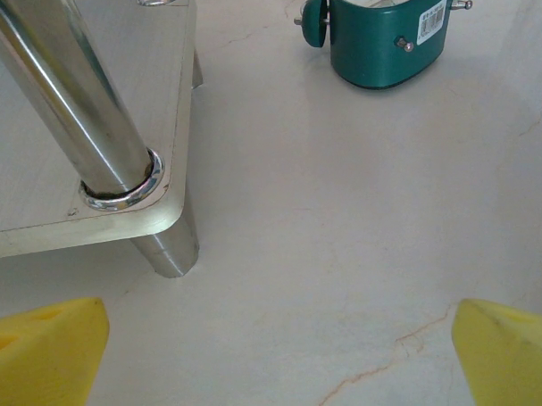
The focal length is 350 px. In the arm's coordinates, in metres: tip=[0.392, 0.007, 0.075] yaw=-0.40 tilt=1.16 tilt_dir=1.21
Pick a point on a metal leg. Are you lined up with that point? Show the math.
Metal leg: pixel (170, 250)
Where the gripper would land, going straight down: (293, 371)
Offset right in the picture ≈ -0.052 m
Offset up in the picture ≈ 0.045 m
Picture right, in the arm's axes = (cos(yaw), sin(yaw)) = (cos(-0.40), sin(-0.40)) = (0.921, -0.389)
Picture up, in the arm's axes = (-sin(yaw), cos(yaw)) = (0.389, 0.921)
Move = offset right × picture right + offset up × picture up = -0.052 × (0.921, -0.389) + 0.045 × (0.389, 0.921) = (-0.030, 0.062) m
New position = tip + move = (0.392, 0.007) + (-0.030, 0.062) = (0.362, 0.069) m
Length of the move = √((-0.030)² + 0.062²) = 0.069 m
Lined up (within 0.02 m)? 0.069 ≥ 0.02, so no
